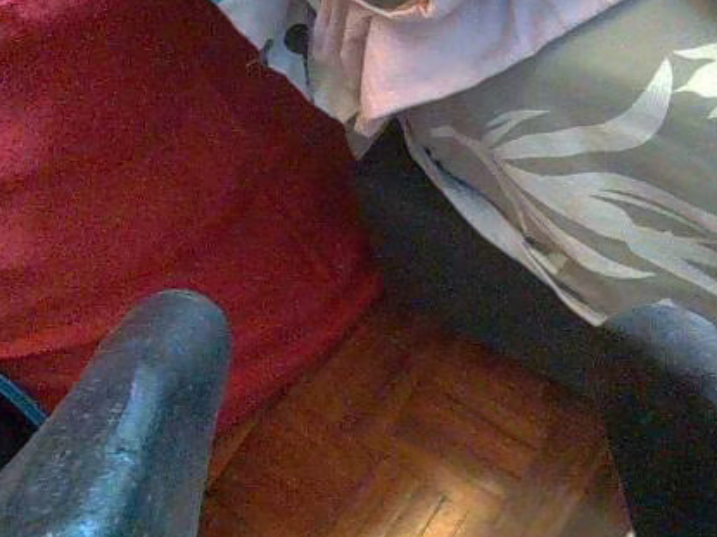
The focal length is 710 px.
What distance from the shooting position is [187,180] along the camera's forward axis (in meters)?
0.509

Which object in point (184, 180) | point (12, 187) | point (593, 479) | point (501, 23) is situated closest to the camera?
point (501, 23)

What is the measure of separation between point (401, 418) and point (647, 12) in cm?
44.9

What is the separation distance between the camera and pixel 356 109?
397 millimetres

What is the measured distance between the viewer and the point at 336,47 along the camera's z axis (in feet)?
1.242

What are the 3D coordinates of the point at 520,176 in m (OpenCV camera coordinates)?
(0.091, -0.051, 0.394)

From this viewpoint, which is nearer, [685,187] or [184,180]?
[685,187]

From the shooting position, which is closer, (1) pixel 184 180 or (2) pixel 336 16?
(2) pixel 336 16

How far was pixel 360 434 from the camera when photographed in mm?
667

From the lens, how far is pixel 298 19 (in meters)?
0.411

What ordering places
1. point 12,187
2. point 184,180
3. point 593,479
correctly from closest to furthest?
point 12,187
point 184,180
point 593,479

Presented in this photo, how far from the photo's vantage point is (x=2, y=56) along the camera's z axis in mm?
381

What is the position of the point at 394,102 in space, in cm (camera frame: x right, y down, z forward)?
(1.7, -8.0, 34.0)

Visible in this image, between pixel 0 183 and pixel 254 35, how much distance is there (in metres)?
0.179

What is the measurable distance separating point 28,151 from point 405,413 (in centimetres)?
40.6

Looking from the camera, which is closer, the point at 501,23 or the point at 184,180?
the point at 501,23

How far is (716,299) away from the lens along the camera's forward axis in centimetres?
37.9

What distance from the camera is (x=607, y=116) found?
335mm

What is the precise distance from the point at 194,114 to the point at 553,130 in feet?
0.845

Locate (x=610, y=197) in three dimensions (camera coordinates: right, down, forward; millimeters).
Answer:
(133, -37, 369)

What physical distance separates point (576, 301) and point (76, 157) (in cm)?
33.3

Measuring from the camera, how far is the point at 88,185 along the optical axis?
1.504 feet

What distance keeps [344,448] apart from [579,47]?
0.453m
